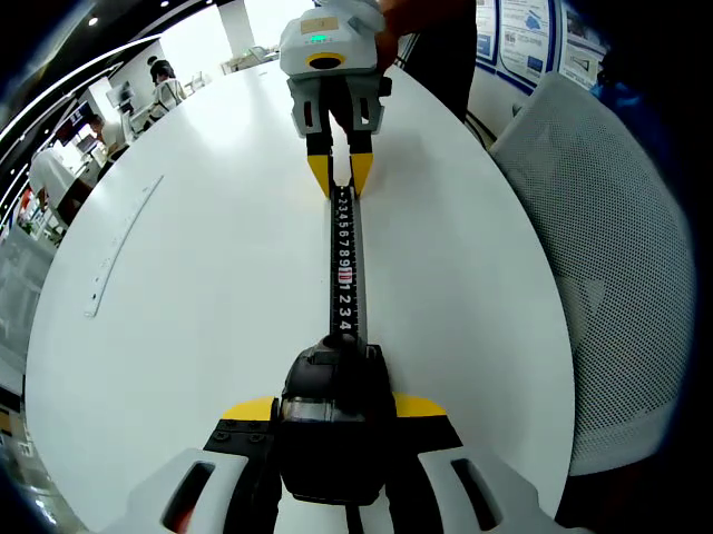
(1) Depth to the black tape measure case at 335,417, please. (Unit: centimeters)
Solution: 7.3 centimeters
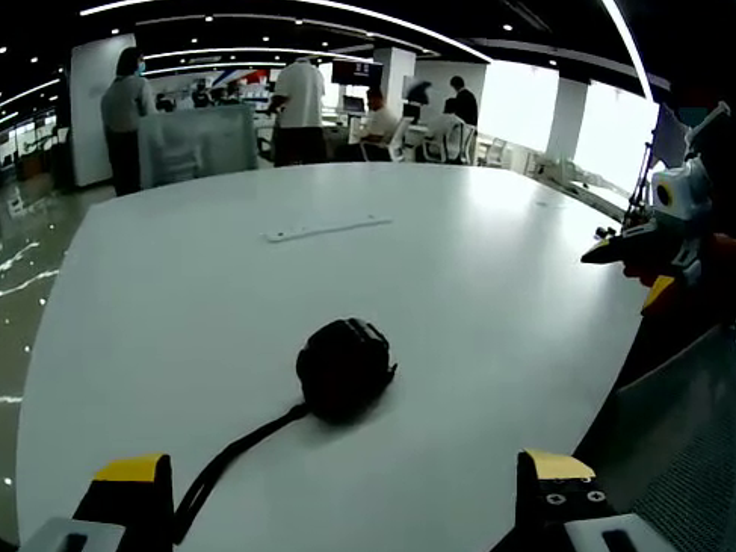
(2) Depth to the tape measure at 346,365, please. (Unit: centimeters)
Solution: 26.5 centimeters
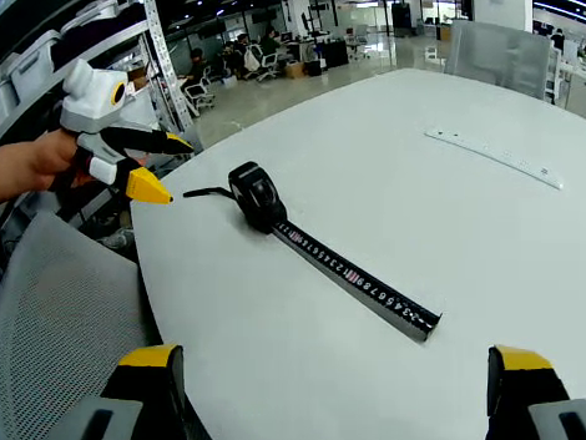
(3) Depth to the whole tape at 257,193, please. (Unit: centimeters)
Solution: 33.7 centimeters
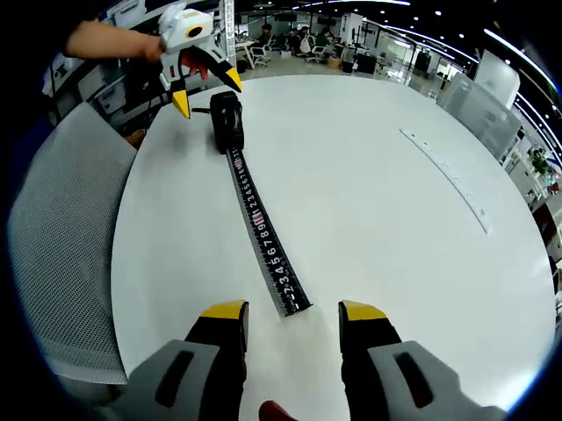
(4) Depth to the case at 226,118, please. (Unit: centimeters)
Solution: 22.9 centimeters
